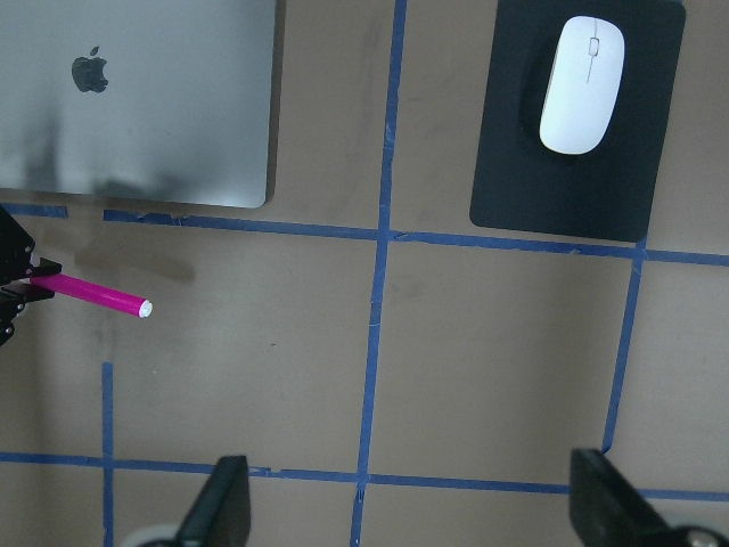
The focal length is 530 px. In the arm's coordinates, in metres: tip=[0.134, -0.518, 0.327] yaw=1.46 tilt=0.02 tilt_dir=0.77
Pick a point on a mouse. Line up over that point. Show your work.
Mouse: at (586, 76)
Going straight down, the gripper lands at: (376, 299)
Offset right in the picture ~ 0.176 m
Offset up in the picture ~ 0.190 m
Picture right, in the arm's axes = (cos(yaw), sin(yaw)) = (cos(1.46), sin(1.46)) = (0.111, 0.994)
Picture up, in the arm's axes = (-sin(yaw), cos(yaw)) = (-0.994, 0.111)
Move = offset right * picture right + offset up * picture up = 0.176 * (0.111, 0.994) + 0.190 * (-0.994, 0.111) = (-0.169, 0.196) m
Goal = tip + move = (0.134, -0.518) + (-0.169, 0.196) = (-0.035, -0.322) m
Distance to move = sqrt((-0.169)**2 + 0.196**2) = 0.259 m
Lined up before moving (within 0.02 m)? 0.259 >= 0.02, so no
